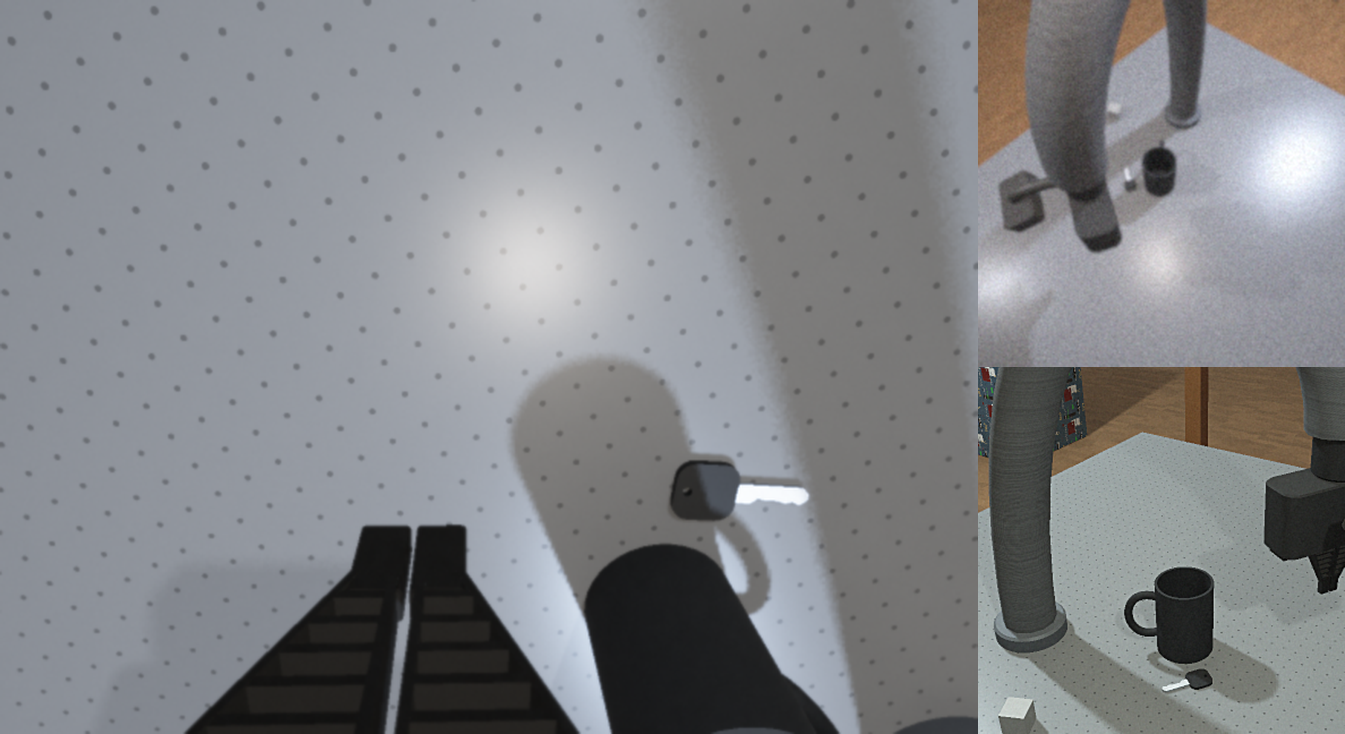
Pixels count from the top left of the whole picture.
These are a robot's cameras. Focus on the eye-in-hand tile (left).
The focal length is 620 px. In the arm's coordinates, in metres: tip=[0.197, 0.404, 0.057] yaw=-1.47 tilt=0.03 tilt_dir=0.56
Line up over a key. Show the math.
Key: at (721, 492)
Going straight down, the gripper lands at: (446, 338)
Gap right in the picture ≈ 0.116 m
Gap up in the picture ≈ -0.065 m
Picture right, in the arm's axes = (cos(yaw), sin(yaw)) = (cos(-1.47), sin(-1.47)) = (0.101, -0.995)
Picture up, in the arm's axes = (-sin(yaw), cos(yaw)) = (0.995, 0.101)
Move = gap right × picture right + gap up × picture up = 0.116 × (0.101, -0.995) + (-0.065) × (0.995, 0.101) = (-0.053, -0.122) m
New position = tip + move = (0.197, 0.404) + (-0.053, -0.122) = (0.144, 0.282) m
Length of the move = √((-0.053)² + (-0.122)²) = 0.133 m
Lined up before the move (within 0.02 m)? 0.133 ≥ 0.02, so no
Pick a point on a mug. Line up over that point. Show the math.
Mug: at (686, 652)
Going straight down, the gripper lands at: (446, 338)
Gap right in the picture ≈ 0.086 m
Gap up in the picture ≈ -0.095 m
Picture right, in the arm's axes = (cos(yaw), sin(yaw)) = (cos(-1.47), sin(-1.47)) = (0.101, -0.995)
Picture up, in the arm's axes = (-sin(yaw), cos(yaw)) = (0.995, 0.101)
Move = gap right × picture right + gap up × picture up = 0.086 × (0.101, -0.995) + (-0.095) × (0.995, 0.101) = (-0.086, -0.095) m
New position = tip + move = (0.197, 0.404) + (-0.086, -0.095) = (0.111, 0.309) m
Length of the move = √((-0.086)² + (-0.095)²) = 0.128 m
Lined up before the move (within 0.02 m)? 0.128 ≥ 0.02, so no
